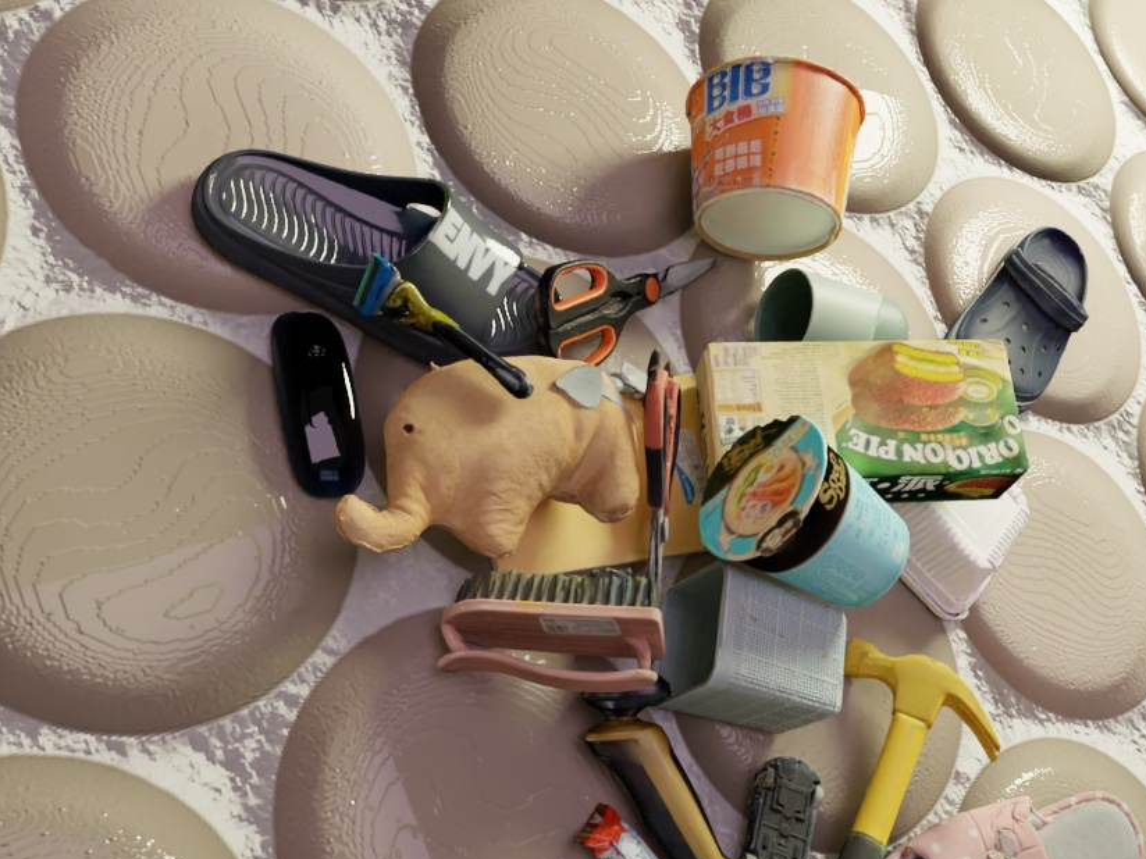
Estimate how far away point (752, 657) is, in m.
0.85
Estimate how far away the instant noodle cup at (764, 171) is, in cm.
104.2
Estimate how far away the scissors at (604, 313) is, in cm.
98.9
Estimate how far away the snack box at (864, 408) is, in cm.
97.2
